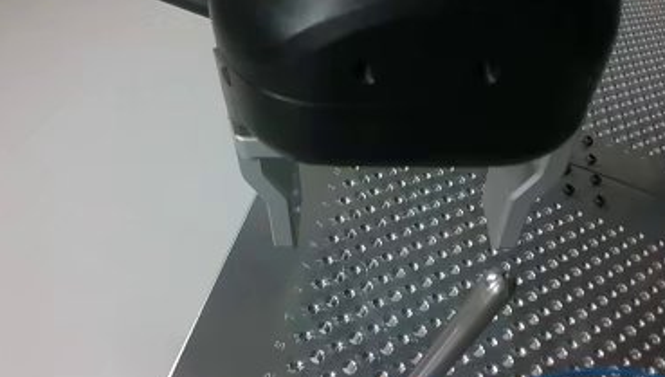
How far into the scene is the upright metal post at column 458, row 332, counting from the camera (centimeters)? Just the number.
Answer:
20.1
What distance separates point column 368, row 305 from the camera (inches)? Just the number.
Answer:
13.9
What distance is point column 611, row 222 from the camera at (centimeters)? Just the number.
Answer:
47.6
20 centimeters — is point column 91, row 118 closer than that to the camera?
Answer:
Nope
